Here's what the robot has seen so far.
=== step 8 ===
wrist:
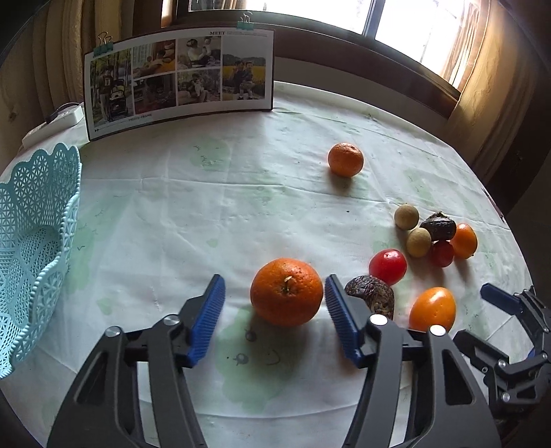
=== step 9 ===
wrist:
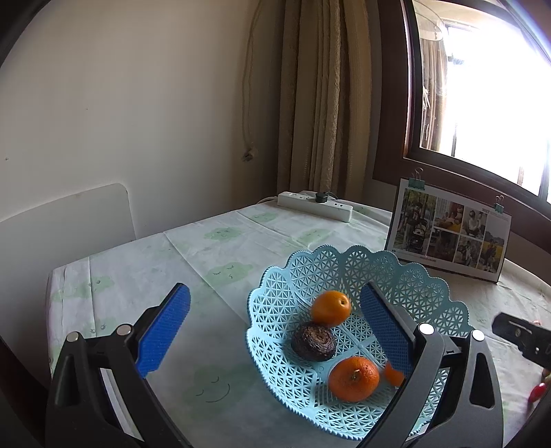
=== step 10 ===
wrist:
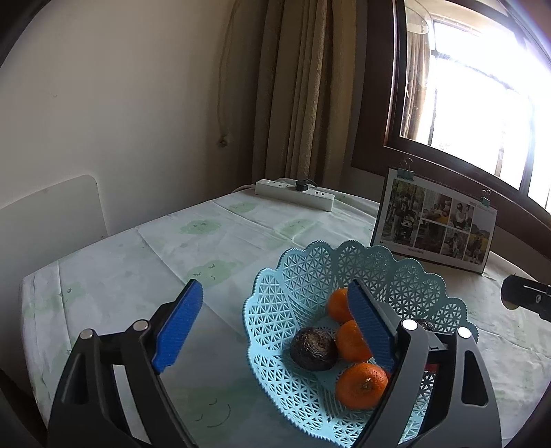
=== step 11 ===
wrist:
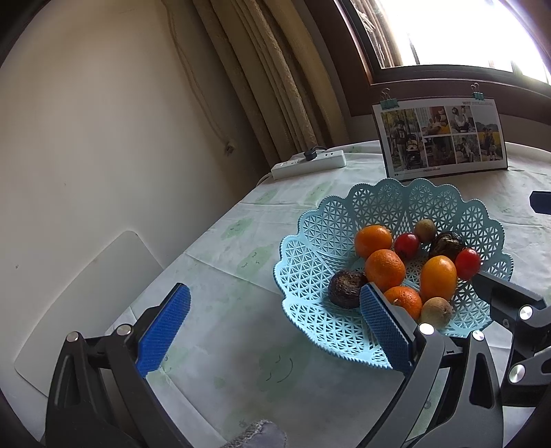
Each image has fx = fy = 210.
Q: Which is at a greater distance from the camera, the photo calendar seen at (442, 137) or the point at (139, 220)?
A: The point at (139, 220).
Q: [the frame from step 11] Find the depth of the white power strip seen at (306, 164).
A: 0.488 metres.
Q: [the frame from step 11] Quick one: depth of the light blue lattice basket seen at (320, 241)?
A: 0.231 metres.
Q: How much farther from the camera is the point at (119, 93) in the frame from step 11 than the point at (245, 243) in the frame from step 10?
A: 0.131 metres.
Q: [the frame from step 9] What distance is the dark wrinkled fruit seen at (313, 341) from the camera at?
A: 0.156 metres.
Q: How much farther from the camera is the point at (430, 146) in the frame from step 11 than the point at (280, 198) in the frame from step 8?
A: 0.095 metres.
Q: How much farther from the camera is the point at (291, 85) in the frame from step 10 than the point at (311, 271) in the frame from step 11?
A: 0.449 metres.
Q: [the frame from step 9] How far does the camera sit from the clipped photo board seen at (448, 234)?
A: 0.287 metres.
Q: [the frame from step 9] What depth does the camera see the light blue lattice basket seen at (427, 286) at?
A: 0.191 metres.
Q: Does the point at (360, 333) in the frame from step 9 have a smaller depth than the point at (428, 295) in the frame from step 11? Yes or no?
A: No.
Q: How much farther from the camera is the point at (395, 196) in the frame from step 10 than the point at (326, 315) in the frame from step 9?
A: 0.135 metres.
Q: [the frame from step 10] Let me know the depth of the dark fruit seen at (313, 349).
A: 0.140 metres.
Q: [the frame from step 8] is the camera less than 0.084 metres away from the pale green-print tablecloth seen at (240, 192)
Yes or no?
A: No.
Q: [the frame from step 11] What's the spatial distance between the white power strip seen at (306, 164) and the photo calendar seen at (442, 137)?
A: 0.316 metres.
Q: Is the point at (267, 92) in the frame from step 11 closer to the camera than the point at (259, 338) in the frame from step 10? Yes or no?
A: No.
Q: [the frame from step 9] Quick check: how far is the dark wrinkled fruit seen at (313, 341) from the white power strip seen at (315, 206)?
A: 0.373 metres.
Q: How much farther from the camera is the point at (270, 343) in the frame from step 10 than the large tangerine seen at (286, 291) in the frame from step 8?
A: 0.046 metres.
